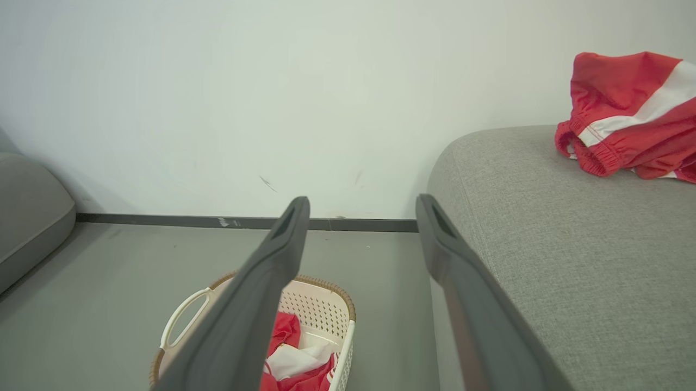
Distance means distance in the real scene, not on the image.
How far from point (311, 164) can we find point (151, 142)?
0.446m

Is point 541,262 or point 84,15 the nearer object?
point 541,262

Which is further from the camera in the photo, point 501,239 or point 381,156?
point 381,156

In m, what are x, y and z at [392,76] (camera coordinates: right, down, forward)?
(0.083, -0.219, 0.509)

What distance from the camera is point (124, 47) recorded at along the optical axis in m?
0.573

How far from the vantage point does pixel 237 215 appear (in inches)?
32.68

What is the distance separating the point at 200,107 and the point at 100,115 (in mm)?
317

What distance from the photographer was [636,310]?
18.0 cm

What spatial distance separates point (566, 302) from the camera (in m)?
0.202

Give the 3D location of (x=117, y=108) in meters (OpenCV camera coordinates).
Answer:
(-0.587, -0.216, 0.675)

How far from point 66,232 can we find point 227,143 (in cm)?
75.5

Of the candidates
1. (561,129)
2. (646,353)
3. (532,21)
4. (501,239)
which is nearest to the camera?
(646,353)

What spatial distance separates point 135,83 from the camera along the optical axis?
0.622 m

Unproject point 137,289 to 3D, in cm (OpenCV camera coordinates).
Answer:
(-56.0, 25.6, 70.7)

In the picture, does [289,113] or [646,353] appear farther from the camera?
[289,113]

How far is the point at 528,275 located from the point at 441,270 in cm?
19.9

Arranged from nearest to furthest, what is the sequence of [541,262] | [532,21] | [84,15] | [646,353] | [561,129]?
[646,353], [541,262], [561,129], [532,21], [84,15]

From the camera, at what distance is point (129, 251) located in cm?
83.9

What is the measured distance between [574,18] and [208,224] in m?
0.995

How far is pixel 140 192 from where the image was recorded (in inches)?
33.41

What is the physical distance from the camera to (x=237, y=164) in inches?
28.04

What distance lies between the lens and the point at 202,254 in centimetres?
78.5

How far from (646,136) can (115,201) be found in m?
1.247
